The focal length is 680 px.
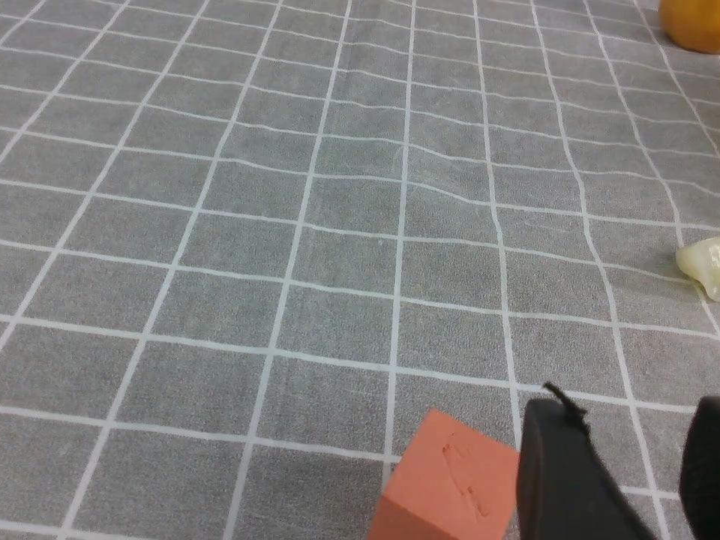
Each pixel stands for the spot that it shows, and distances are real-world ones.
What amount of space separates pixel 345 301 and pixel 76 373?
0.10 metres

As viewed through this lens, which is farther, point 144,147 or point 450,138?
point 450,138

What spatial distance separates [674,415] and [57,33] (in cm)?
39.7

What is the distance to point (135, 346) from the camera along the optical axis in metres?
0.25

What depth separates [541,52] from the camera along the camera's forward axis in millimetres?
493

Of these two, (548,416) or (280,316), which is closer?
(548,416)

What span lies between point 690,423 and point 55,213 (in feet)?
0.88

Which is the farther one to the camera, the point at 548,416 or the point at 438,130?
the point at 438,130

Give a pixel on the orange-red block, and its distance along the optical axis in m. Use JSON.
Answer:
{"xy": [446, 488], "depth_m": 0.186}

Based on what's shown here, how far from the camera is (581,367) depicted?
27.3cm

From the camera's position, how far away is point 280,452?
225 mm

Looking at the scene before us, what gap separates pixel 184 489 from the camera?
211 mm

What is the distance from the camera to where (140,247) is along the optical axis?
0.948ft

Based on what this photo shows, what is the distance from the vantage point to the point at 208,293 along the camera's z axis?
27.4 centimetres

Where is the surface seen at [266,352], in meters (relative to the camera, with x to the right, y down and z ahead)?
(-0.035, 0.031, 0.256)

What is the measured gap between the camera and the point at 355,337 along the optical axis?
268mm

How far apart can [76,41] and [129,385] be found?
0.27 meters

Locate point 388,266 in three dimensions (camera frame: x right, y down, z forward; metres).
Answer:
(0.013, -0.001, 0.302)
